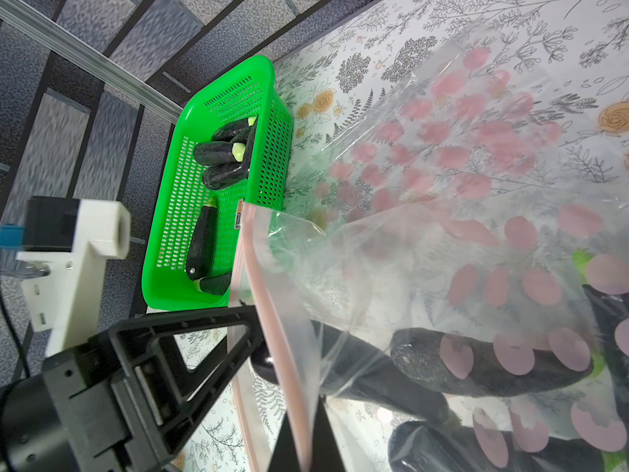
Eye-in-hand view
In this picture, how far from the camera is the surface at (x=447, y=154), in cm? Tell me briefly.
The surface at (x=447, y=154) sits 34.6 cm from the camera.
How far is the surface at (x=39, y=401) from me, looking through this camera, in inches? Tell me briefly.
Looking through the camera, the surface at (x=39, y=401) is about 5.5 in away.
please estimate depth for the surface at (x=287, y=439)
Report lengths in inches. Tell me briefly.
The distance between the lens and the surface at (x=287, y=439) is 2.8 in.
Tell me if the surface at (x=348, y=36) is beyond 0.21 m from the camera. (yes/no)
Yes
